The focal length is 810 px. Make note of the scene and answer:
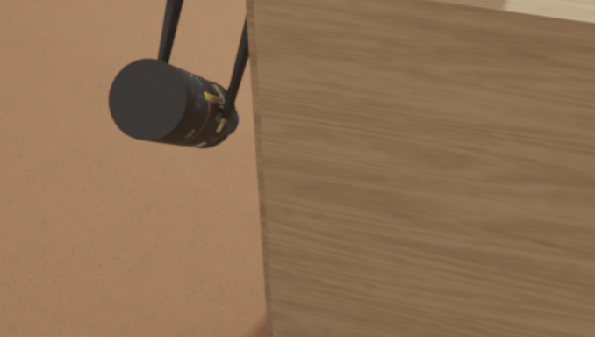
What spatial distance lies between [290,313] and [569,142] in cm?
21.6

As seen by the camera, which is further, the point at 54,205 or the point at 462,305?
the point at 54,205

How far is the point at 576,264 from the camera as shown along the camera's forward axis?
0.404 metres

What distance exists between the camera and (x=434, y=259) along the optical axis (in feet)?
1.413

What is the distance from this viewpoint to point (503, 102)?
1.153 ft

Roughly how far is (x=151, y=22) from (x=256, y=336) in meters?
0.670

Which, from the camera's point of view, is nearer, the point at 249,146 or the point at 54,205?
the point at 54,205

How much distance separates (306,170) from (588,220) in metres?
0.139

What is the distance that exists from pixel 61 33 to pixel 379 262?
103.5cm

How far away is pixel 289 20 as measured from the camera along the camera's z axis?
1.166 ft

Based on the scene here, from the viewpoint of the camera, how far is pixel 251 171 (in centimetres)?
109.1

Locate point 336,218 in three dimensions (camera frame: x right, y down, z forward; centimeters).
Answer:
(2.1, 2.7, 43.2)

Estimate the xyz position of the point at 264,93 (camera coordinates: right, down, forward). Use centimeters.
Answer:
(-1.6, -3.6, 38.7)

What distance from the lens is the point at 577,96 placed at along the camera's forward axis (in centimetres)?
33.9

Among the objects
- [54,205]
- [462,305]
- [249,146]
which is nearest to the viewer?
[462,305]

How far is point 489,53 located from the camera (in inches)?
13.29

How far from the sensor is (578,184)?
1.213 ft
